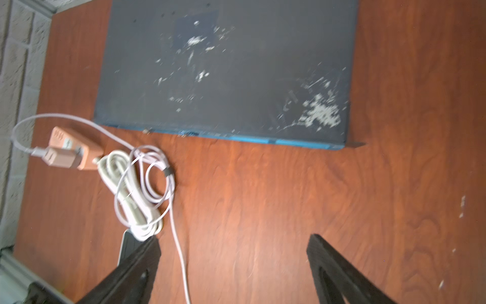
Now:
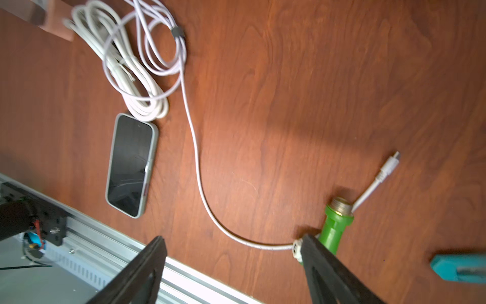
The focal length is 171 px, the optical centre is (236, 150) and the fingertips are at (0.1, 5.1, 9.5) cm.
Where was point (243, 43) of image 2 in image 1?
[214, 178]
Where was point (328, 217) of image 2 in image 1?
out of view
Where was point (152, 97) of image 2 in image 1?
[148, 223]
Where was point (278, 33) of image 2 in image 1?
[237, 172]
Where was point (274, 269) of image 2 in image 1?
out of view
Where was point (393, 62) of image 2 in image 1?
[323, 199]
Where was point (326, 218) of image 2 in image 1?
out of view
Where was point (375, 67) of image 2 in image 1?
[310, 202]
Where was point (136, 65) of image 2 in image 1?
[138, 195]
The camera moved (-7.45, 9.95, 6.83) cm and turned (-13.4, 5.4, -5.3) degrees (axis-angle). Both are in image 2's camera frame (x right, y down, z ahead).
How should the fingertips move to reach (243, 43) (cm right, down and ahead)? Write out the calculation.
Same point in image 1: (214, 178)
Lens distortion: small, but non-square pixels can throw off triangulation
Depth ≈ 21.7 cm
Right of the camera ≈ 0.9 cm
Down from the camera ≈ -12.6 cm
Offset = (right, down, depth) − fingertips = (0.9, -12.6, 21.7) − (0.1, 5.1, 9.5) = (0.8, -17.7, 12.2) cm
Would the fingertips close on that exact spot? no
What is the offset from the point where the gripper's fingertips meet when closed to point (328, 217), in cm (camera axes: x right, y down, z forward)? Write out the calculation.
Same point in image 1: out of view, so can't triangulate
Depth ≈ 19.5 cm
Right of the camera ≈ 10.5 cm
Down from the camera ≈ 7.2 cm
Offset = (right, down, depth) − fingertips = (10.5, 7.2, 19.5) − (0.1, 5.1, 9.5) = (10.4, 2.1, 10.0) cm
Would the fingertips close on that exact spot? no
